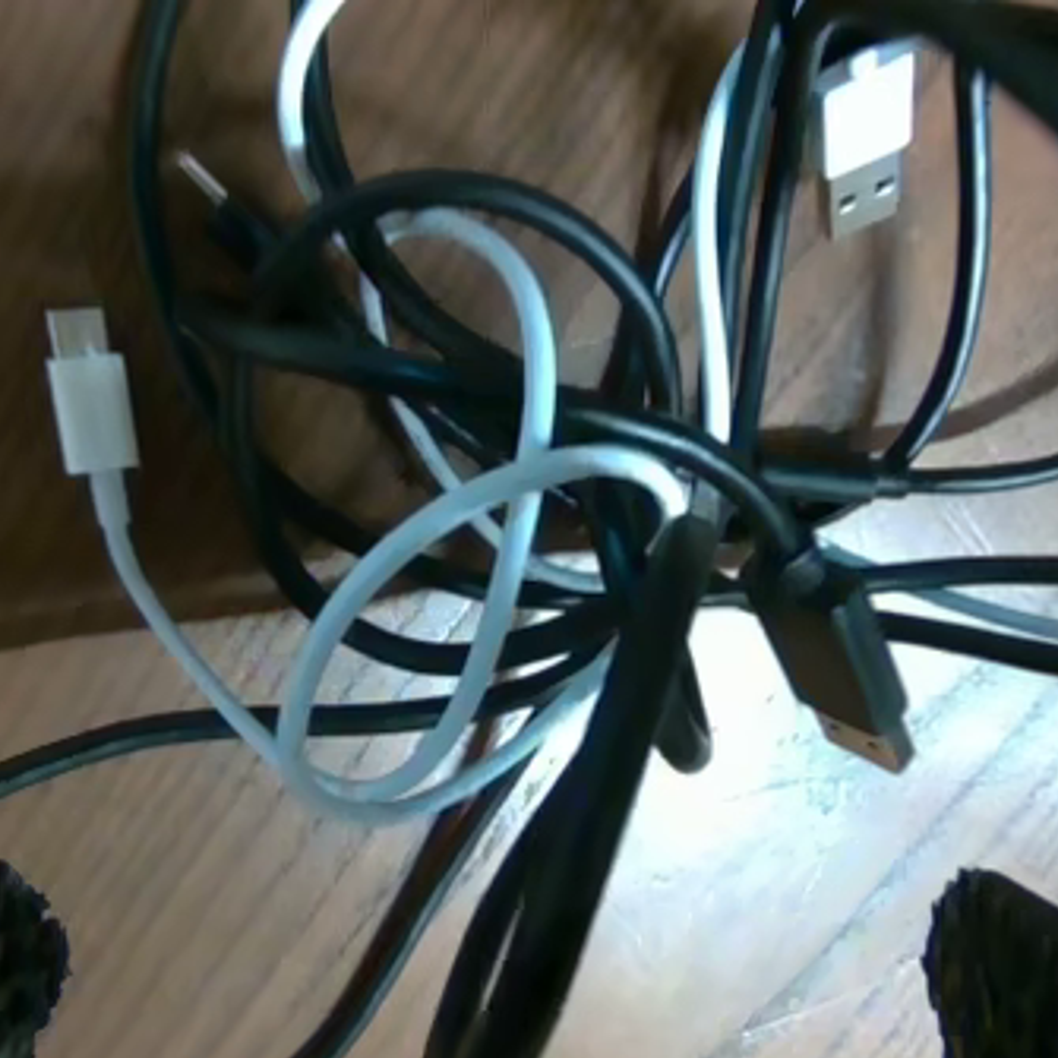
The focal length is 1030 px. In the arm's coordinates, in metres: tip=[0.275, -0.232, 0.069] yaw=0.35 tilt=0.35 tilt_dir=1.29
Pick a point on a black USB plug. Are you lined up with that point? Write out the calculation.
Black USB plug: at (813, 604)
Going straight down, the gripper lands at: (390, 696)
Error right in the picture: about 0.042 m
Error up in the picture: about 0.025 m
Picture right, in the arm's axes = (cos(yaw), sin(yaw)) = (cos(0.35), sin(0.35)) = (0.939, 0.343)
Picture up, in the arm's axes = (-sin(yaw), cos(yaw)) = (-0.343, 0.939)
Move = error right * picture right + error up * picture up = 0.042 * (0.939, 0.343) + 0.025 * (-0.343, 0.939) = (0.031, 0.038) m
Target = tip + move = (0.275, -0.232) + (0.031, 0.038) = (0.306, -0.194) m
Length of the move = sqrt(0.031^2 + 0.038^2) = 0.049 m
Lined up (within 0.02 m)? 0.049 >= 0.02, so no
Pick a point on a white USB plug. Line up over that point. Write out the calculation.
White USB plug: at (860, 93)
Going straight down, the gripper lands at: (390, 696)
Error right in the picture: about 0.065 m
Error up in the picture: about 0.092 m
Picture right, in the arm's axes = (cos(yaw), sin(yaw)) = (cos(0.35), sin(0.35)) = (0.939, 0.343)
Picture up, in the arm's axes = (-sin(yaw), cos(yaw)) = (-0.343, 0.939)
Move = error right * picture right + error up * picture up = 0.065 * (0.939, 0.343) + 0.092 * (-0.343, 0.939) = (0.029, 0.109) m
Target = tip + move = (0.275, -0.232) + (0.029, 0.109) = (0.304, -0.123) m
Length of the move = sqrt(0.029^2 + 0.109^2) = 0.113 m
Lined up to begin with (within 0.02 m)? 0.113 >= 0.02, so no
